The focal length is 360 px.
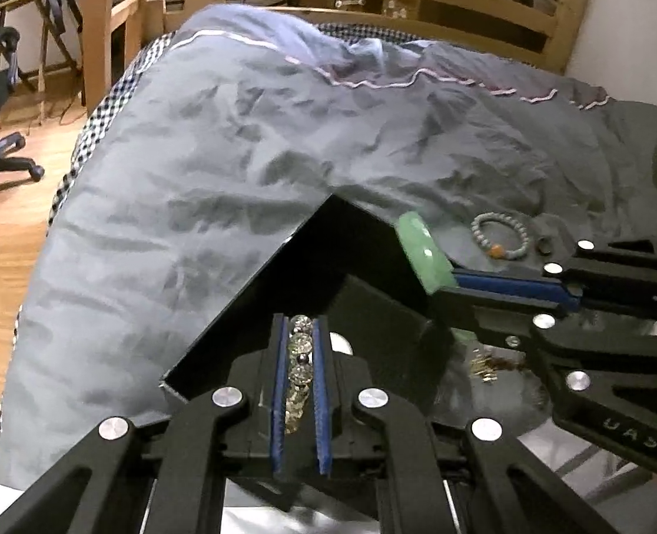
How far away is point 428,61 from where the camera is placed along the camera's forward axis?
55.6 cm

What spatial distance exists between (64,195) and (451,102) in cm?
57.6

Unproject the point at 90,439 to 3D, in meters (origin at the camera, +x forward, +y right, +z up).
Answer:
(0.059, -0.050, -0.038)

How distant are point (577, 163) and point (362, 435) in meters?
0.598

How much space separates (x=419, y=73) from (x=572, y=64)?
2.847 feet

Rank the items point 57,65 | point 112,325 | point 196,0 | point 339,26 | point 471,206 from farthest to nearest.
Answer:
point 57,65
point 339,26
point 196,0
point 471,206
point 112,325

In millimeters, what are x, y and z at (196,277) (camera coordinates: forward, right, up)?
(229, -86, -7)

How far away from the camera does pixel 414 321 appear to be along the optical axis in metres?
0.282

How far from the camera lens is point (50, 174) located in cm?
107.2

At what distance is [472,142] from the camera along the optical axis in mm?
439

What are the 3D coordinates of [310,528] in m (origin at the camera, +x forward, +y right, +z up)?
(0.165, -0.007, -0.146)

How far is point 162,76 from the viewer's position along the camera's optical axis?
0.318 m

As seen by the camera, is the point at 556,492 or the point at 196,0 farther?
the point at 196,0

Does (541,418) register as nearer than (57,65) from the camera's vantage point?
Yes

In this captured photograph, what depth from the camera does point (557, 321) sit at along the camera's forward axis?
0.102 metres

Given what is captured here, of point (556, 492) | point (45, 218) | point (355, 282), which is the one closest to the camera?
point (556, 492)

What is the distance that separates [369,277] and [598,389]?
0.215 metres

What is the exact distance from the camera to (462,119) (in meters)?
0.475

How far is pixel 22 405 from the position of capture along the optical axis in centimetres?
13.9

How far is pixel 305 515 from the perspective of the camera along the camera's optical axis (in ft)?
0.567

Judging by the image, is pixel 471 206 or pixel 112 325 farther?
pixel 471 206

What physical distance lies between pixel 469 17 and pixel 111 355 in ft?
3.788

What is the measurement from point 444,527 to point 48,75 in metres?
2.477
